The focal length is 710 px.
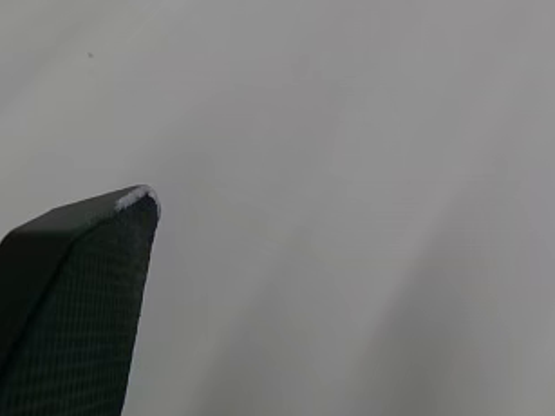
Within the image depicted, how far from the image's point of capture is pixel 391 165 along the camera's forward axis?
0.591 ft

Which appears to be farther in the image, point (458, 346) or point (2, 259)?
point (458, 346)

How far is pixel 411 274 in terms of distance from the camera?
16.7 centimetres

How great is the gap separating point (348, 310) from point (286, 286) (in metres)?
0.015

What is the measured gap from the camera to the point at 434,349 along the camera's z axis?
6.26 inches

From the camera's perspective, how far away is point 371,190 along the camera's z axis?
176 millimetres

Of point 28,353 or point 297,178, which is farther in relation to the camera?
point 297,178

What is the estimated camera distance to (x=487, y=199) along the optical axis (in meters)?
0.180

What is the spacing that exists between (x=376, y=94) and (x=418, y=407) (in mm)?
82

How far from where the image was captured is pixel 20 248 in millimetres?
75

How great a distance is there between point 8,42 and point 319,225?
0.090 metres

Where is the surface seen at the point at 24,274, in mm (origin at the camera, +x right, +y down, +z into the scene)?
(-24, 6, 72)

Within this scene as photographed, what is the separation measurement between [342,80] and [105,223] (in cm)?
11.8

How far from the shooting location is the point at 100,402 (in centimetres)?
8.3

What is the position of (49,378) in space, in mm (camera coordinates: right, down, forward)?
(-21, 16, 70)

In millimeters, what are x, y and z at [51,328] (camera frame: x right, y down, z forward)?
(-21, 11, 70)

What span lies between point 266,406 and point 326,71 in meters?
0.090

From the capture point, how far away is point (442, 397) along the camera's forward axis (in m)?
0.154

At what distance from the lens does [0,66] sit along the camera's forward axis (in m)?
0.177

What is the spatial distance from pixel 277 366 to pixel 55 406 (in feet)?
0.275
